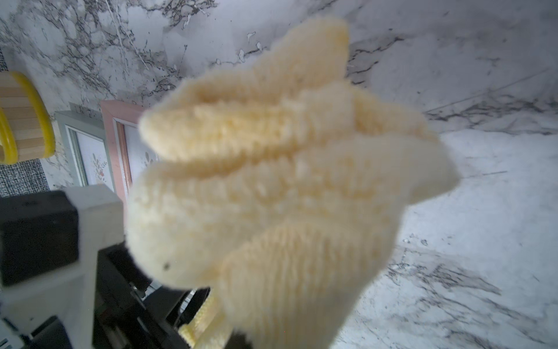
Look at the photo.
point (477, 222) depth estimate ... 136 millimeters
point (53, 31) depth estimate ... 291 millimeters
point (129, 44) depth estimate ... 230 millimeters
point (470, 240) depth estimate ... 141 millimeters
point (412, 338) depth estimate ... 183 millimeters
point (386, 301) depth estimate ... 183 millimeters
